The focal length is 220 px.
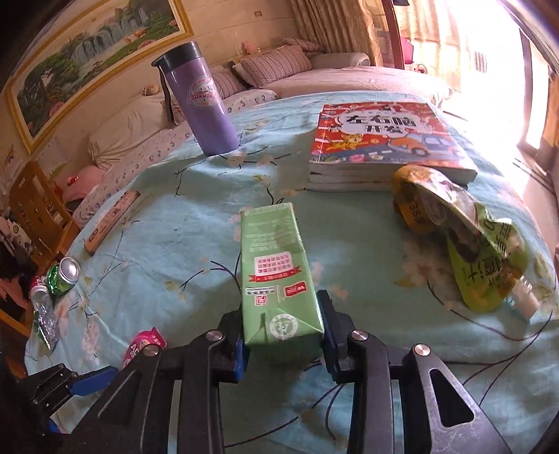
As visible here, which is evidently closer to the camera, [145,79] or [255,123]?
[255,123]

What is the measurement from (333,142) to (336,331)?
17.5 centimetres

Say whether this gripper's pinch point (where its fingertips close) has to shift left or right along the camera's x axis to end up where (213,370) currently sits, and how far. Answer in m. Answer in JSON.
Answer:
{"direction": "left", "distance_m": 0.025}

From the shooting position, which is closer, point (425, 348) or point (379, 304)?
point (425, 348)

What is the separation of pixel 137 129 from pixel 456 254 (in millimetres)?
2157

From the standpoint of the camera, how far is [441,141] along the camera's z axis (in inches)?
6.35

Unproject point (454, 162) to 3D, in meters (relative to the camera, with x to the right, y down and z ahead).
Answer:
(0.150, -0.069, 0.137)

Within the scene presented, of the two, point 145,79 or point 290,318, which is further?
point 145,79

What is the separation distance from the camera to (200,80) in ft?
0.73

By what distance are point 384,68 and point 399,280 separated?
1.97 meters

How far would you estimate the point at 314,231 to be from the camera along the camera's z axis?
0.549ft

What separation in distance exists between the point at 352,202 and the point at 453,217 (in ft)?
0.28

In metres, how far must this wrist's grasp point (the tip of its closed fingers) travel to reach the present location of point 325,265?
0.04

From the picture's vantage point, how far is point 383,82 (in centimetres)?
87.2

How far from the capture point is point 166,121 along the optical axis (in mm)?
1520

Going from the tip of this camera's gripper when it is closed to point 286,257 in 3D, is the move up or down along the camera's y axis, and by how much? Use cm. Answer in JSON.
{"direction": "up", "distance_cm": 2.8}

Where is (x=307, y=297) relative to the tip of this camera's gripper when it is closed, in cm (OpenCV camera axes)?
(0.9, -1.2, -4.2)

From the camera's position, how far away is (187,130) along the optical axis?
1.22 metres

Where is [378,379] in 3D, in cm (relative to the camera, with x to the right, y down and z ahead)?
(2.9, 4.3, 5.2)

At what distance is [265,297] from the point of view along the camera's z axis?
90 mm

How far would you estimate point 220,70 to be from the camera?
5.098 feet

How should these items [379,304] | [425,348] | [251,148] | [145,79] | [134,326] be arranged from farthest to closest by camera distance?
[145,79] → [251,148] → [134,326] → [379,304] → [425,348]

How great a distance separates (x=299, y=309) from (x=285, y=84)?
5.691ft

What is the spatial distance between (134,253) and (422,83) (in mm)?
1653

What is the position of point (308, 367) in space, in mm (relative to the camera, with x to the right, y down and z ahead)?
(14, 72, 105)

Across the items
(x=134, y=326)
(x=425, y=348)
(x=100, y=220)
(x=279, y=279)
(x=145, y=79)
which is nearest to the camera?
(x=425, y=348)

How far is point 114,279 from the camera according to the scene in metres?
0.20
